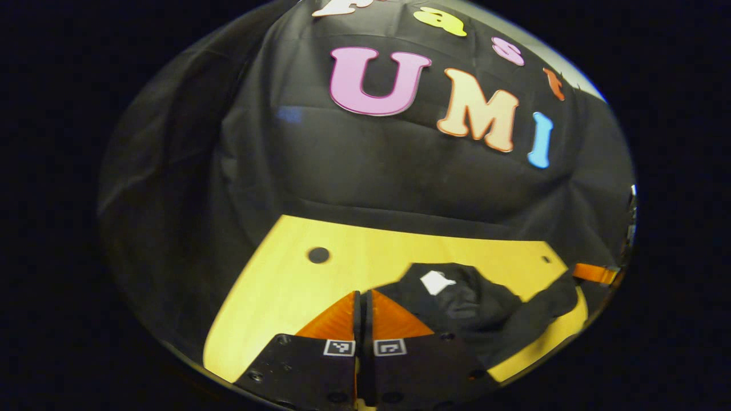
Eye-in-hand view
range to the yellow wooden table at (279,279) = 0.275m
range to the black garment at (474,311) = 0.249m
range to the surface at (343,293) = 0.281m
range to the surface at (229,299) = 0.200m
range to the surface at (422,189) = 0.645m
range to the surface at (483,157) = 0.549m
